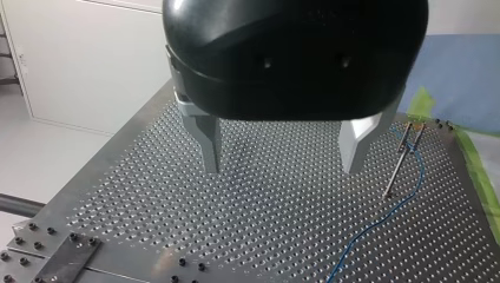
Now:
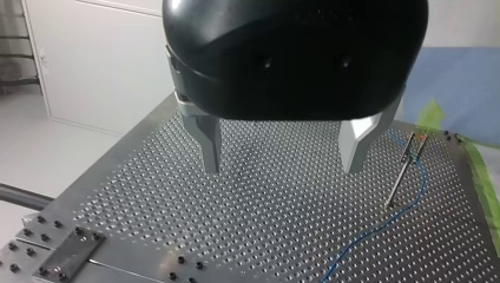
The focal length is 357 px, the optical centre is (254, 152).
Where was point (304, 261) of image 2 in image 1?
[307, 257]
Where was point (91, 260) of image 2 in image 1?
[89, 267]
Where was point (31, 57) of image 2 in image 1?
[8, 55]
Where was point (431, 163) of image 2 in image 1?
[424, 152]
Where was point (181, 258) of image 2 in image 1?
[182, 261]
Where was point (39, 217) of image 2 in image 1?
[31, 224]
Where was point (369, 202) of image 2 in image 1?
[367, 193]
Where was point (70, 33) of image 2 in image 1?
[49, 30]
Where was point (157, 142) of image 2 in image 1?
[148, 140]
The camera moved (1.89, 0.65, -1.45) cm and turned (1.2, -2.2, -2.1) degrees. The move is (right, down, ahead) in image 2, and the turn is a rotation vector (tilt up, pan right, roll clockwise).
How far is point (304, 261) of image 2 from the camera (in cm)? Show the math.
In image 1: (307, 257)
Lens distortion: small
Without the rotation = (307, 257) rotated by (-1.2, 2.2, 2.1) degrees = (317, 268)
Disparity in x = 317 - 304 = 13 px
Pixels from centre = 317 - 254 = 63 px
Depth = (focal length · move right - pixels from centre · move ahead) / disparity = (357 · 1.89 - 63 · (-1.45)) / 13 = (674.73 - (-91.35)) / 13 = 766.08 / 13 = 58.9 cm
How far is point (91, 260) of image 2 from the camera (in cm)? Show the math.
In image 1: (89, 267)
Lens distortion: small
Without the rotation = (89, 267) rotated by (-1.2, 2.2, 2.1) degrees = (100, 267)
Disparity in x = 100 - 91 = 9 px, too small to triangulate
Depth by eye ≈ 54.0 cm
